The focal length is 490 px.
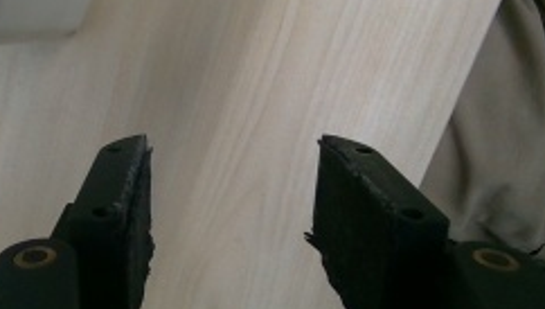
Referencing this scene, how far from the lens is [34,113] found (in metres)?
0.21

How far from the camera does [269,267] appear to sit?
0.778ft

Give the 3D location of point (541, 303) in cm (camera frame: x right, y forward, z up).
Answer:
(3.2, 6.5, -1.8)

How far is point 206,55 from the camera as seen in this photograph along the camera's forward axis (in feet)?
0.69

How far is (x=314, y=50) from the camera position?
21.5cm

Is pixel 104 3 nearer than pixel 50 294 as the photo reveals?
No

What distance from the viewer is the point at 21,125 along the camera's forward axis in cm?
20.8

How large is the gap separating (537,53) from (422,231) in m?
0.28

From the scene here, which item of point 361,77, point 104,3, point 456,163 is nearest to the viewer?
point 104,3

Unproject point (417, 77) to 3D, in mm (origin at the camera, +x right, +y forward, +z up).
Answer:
(61, 222, 33)

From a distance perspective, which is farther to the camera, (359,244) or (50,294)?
(359,244)

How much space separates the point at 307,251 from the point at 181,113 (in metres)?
0.09

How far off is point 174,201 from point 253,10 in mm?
93

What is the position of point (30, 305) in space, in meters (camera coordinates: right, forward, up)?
(-0.029, 0.055, -0.018)

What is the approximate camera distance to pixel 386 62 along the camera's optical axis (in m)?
0.22

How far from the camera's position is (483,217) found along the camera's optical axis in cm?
34.1

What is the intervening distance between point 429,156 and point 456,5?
0.214ft

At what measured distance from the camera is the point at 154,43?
0.21 meters

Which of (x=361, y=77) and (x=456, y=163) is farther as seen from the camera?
(x=456, y=163)

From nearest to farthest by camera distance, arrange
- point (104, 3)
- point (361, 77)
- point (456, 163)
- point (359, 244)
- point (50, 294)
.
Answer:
point (50, 294)
point (359, 244)
point (104, 3)
point (361, 77)
point (456, 163)

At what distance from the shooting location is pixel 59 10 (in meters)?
0.16

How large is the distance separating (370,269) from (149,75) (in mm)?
154

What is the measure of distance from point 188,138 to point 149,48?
1.71 inches
